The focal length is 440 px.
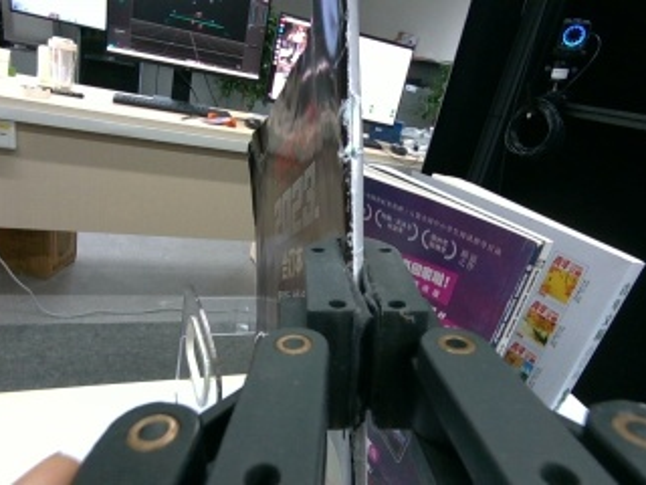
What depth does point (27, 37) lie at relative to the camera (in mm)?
3706

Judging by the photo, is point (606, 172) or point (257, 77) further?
point (257, 77)

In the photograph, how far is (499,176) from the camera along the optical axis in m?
1.50

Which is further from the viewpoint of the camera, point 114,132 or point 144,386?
point 114,132

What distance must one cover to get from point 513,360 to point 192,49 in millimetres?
1742

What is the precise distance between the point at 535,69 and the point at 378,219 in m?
1.28

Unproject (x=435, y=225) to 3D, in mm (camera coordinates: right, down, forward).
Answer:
(76, -12, 300)

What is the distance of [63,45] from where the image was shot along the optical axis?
57.34 inches

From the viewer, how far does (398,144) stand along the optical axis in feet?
6.58

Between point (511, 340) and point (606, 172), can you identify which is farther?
point (606, 172)

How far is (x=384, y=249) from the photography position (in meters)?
0.12

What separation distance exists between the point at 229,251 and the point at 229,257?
7.8 cm

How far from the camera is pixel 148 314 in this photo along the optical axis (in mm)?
1677

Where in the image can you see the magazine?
(309, 192)

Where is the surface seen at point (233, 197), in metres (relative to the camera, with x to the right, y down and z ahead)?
(-0.330, -0.166, 1.597)

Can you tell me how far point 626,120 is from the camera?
117.5 centimetres

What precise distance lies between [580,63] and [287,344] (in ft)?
4.92

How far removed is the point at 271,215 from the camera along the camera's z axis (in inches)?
8.33
